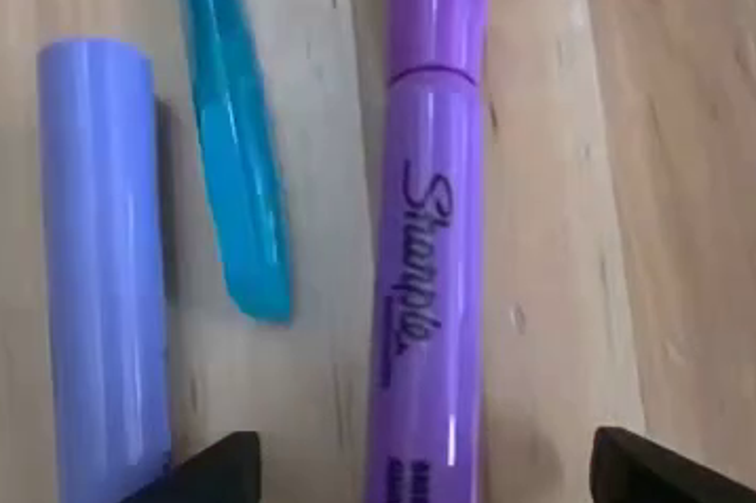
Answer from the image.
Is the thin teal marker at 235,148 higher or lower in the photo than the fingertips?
The thin teal marker at 235,148 is higher in the photo.
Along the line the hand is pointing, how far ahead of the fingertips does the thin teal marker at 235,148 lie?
Something like 0.6 inches.
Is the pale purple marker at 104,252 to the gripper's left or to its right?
The pale purple marker at 104,252? left.
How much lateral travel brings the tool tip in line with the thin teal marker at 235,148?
1.3 inches left.
